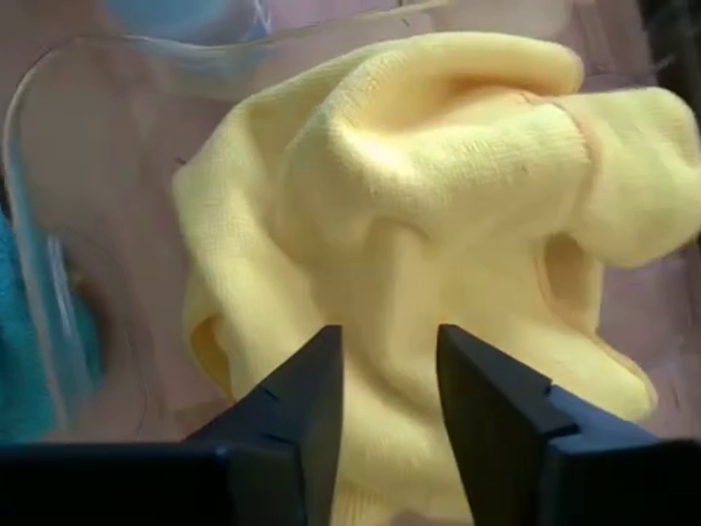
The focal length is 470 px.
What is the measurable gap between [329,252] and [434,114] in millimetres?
53

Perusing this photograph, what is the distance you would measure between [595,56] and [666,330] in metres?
0.138

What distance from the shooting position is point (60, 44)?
22.7cm

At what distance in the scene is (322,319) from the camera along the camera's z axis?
0.144 metres

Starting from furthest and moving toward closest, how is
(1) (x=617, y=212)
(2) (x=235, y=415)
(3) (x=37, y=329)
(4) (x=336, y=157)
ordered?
(3) (x=37, y=329) → (1) (x=617, y=212) → (4) (x=336, y=157) → (2) (x=235, y=415)

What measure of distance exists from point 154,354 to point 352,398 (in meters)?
0.140

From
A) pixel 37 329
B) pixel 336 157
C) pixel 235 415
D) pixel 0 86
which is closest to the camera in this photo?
pixel 235 415

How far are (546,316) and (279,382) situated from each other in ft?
0.382

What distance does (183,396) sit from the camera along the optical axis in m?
0.236

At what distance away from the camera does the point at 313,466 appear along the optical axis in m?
0.065

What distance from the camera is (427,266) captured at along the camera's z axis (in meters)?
0.141

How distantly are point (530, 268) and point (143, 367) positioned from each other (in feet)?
0.615

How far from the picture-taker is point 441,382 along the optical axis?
0.328 ft

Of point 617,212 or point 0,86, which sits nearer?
point 617,212

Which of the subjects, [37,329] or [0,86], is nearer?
[37,329]

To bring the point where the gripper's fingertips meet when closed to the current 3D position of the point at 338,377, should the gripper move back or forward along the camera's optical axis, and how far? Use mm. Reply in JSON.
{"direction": "back", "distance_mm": 25}

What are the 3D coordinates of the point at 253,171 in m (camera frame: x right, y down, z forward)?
(-0.032, -0.030, 0.156)

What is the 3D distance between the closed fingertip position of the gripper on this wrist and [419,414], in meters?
0.040

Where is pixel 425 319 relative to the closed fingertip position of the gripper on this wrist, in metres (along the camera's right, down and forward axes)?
(0.012, -0.001, 0.035)

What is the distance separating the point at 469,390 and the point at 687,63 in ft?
0.742

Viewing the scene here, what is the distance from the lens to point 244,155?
0.158m

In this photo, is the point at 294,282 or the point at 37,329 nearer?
the point at 294,282

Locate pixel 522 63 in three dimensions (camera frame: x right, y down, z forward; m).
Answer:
(0.053, -0.061, 0.144)

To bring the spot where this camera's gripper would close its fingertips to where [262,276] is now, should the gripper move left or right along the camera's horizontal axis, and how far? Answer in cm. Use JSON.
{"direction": "left", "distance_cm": 3.8}

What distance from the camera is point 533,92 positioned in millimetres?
146

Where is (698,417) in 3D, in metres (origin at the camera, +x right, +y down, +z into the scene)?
(0.174, 0.077, 0.233)

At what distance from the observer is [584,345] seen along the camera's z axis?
16.3 centimetres
